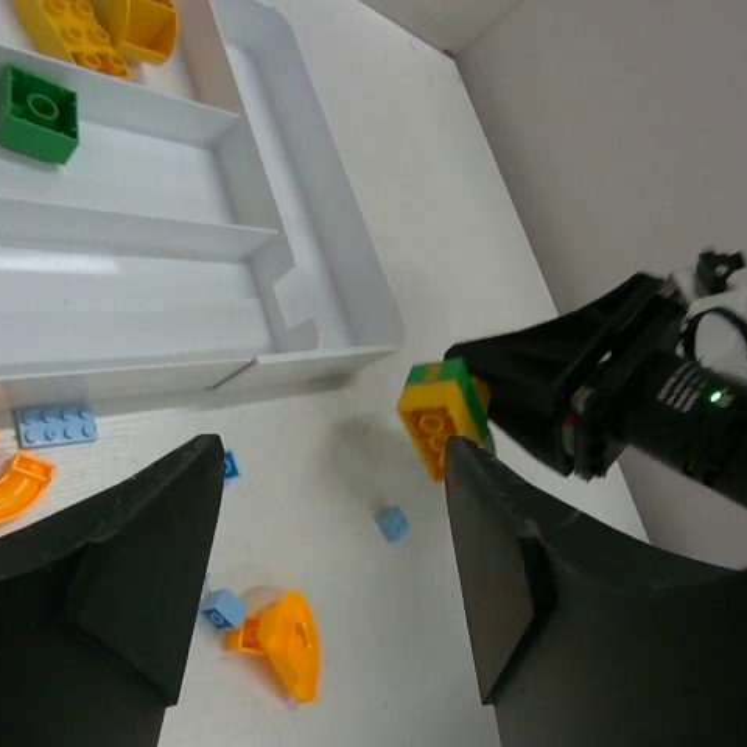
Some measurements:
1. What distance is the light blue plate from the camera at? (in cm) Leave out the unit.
25.8
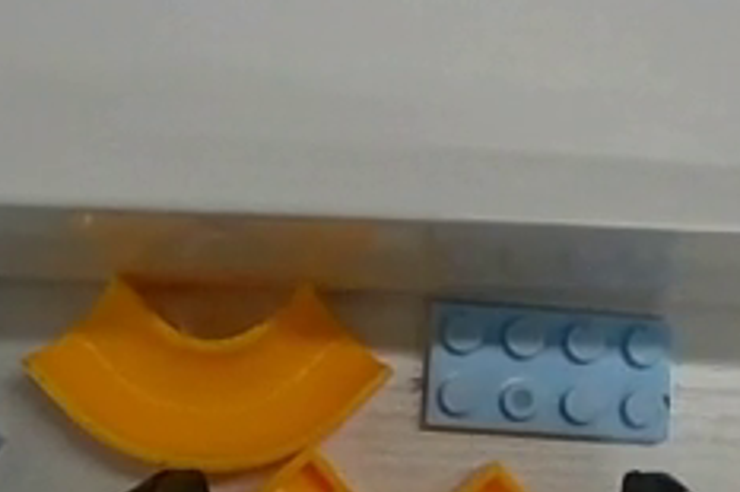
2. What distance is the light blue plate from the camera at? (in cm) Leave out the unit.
16.0
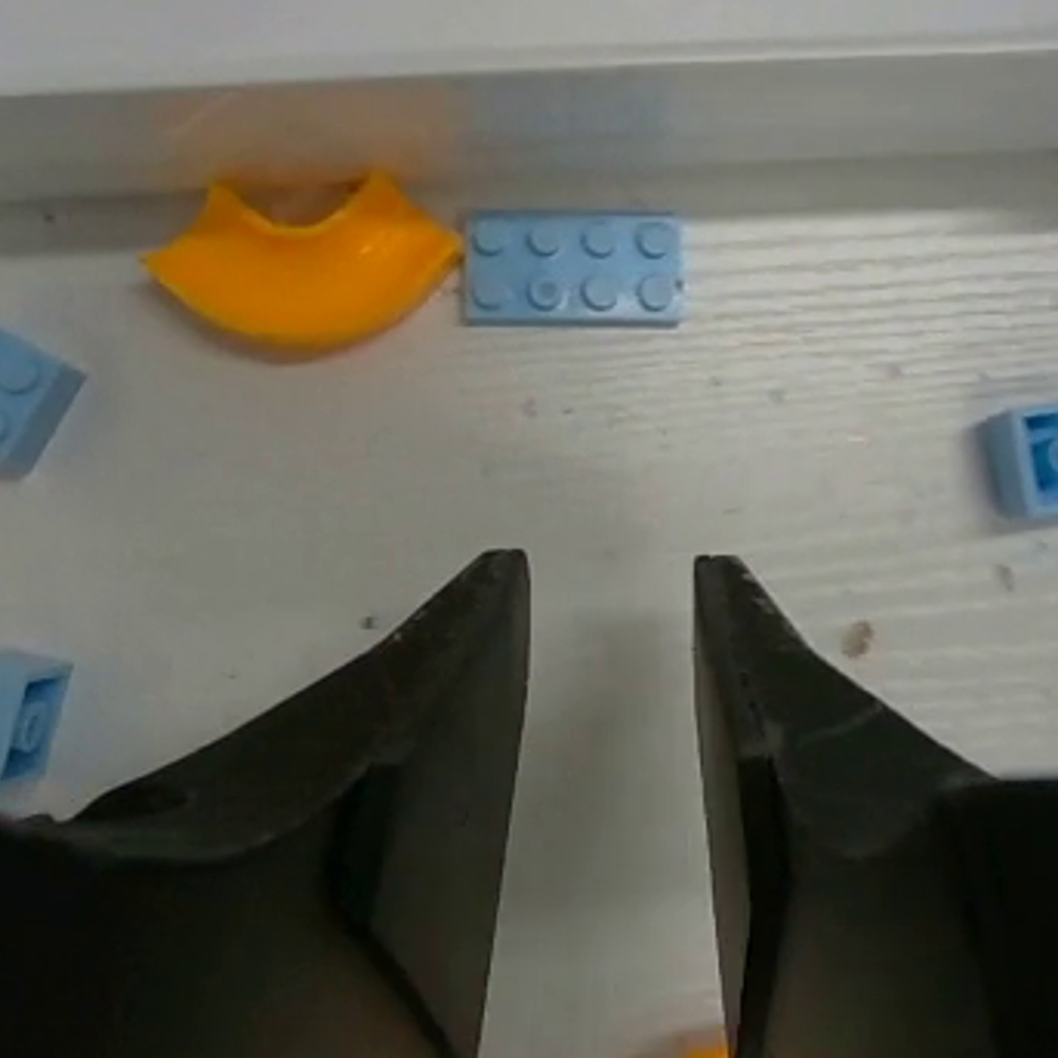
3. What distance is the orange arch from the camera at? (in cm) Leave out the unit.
16.8
